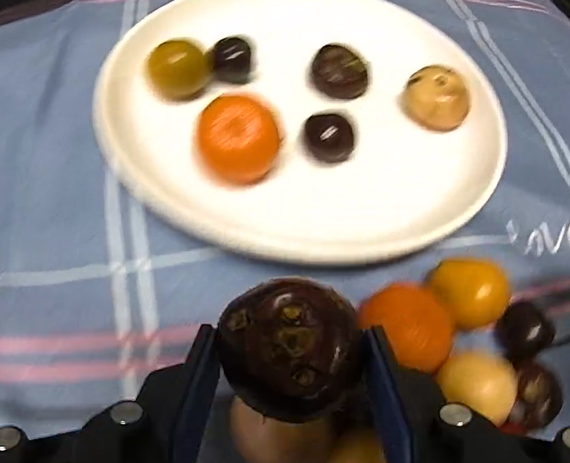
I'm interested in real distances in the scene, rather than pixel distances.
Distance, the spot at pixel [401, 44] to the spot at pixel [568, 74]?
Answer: About 19.3 centimeters.
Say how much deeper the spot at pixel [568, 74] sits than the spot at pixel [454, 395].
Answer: About 16.9 centimeters.
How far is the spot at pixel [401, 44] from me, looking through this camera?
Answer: About 29.5 centimeters.
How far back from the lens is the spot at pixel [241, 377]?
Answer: About 11.0 centimeters.
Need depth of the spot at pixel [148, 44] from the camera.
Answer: About 25.4 centimeters.
